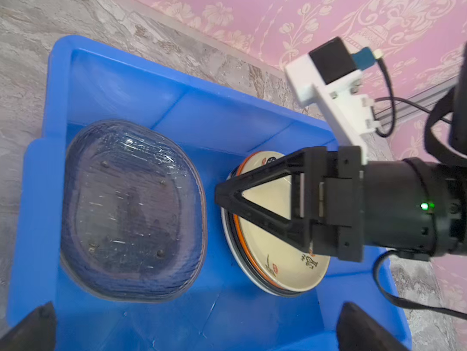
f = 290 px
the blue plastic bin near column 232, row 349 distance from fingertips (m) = 0.234
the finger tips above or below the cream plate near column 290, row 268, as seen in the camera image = below
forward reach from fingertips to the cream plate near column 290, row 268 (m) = 0.174
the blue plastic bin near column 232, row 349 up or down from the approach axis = down
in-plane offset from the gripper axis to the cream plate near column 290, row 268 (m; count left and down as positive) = [-0.105, 0.166]
